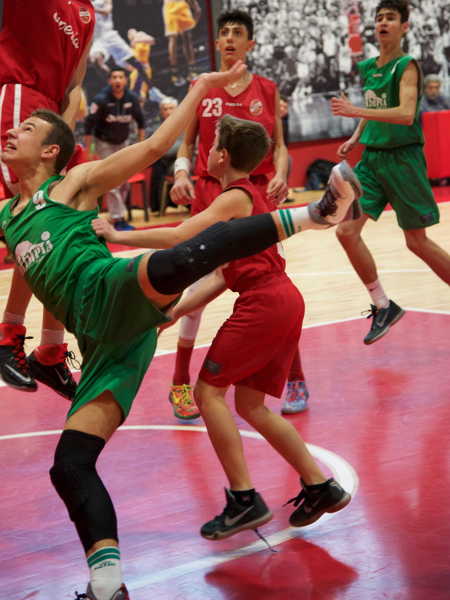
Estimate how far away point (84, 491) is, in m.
6.01
